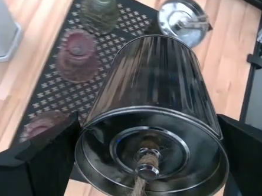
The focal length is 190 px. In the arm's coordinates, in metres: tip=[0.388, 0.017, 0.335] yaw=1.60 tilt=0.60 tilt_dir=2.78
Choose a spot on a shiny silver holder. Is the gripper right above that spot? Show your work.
Shiny silver holder: at (151, 102)
Spot straight below the gripper: (149, 125)
Error right in the image ≈ -0.011 m
Error up in the image ≈ 0.007 m
Image right, in the arm's axes = (cos(yaw), sin(yaw)) = (cos(1.60), sin(1.60)) = (-0.029, 1.000)
Image up, in the arm's axes = (-sin(yaw), cos(yaw)) = (-1.000, -0.029)
Move = error right * image right + error up * image up = -0.011 * (-0.029, 1.000) + 0.007 * (-1.000, -0.029) = (-0.007, -0.011) m
New position = tip + move = (0.388, 0.017) + (-0.007, -0.011) = (0.381, 0.006) m
Length of the move = sqrt((-0.007)^2 + (-0.011)^2) = 0.013 m
Lined up (within 0.02 m)? 0.013 < 0.02, so yes
